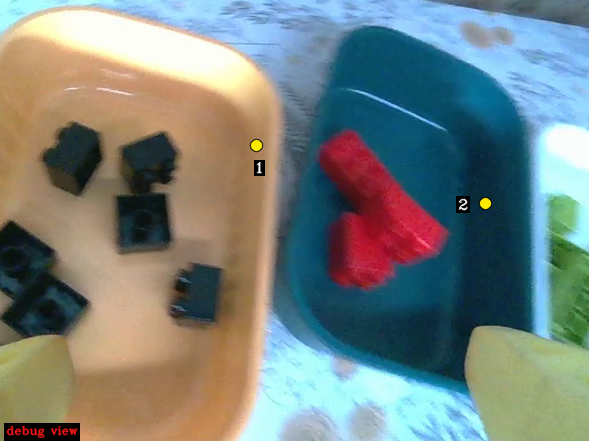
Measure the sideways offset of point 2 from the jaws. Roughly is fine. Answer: 17 cm right
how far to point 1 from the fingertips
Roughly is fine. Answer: 20 cm
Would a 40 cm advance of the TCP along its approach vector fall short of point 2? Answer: no
